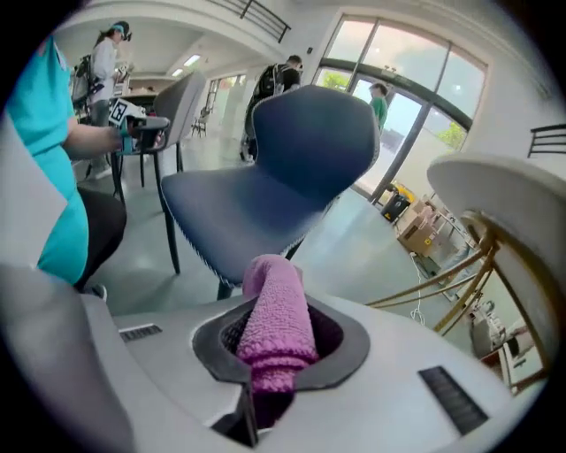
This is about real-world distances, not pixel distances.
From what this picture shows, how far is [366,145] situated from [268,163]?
35.3 centimetres

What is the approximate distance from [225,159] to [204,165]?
0.46 meters

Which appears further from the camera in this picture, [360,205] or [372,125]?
[360,205]

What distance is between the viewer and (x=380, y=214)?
92.43 inches

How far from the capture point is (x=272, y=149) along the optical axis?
46.0cm

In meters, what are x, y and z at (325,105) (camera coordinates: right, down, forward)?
(0.131, -0.389, 0.338)

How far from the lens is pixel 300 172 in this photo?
43.3 cm

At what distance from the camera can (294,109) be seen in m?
0.37

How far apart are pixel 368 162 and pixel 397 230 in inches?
90.82

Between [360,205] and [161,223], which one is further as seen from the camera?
[360,205]

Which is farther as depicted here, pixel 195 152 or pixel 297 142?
pixel 195 152

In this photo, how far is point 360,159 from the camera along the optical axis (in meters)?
0.31

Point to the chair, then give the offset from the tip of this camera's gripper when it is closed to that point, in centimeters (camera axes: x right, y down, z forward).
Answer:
(266,187), offset (-5.6, -17.8, 32.0)

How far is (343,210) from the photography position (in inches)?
70.27

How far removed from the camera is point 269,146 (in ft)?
1.51

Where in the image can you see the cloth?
(275,323)

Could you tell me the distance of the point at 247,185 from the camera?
0.40 m

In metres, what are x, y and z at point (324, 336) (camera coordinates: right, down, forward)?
(0.025, 0.074, 0.071)

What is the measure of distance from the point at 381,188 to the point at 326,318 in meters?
3.18
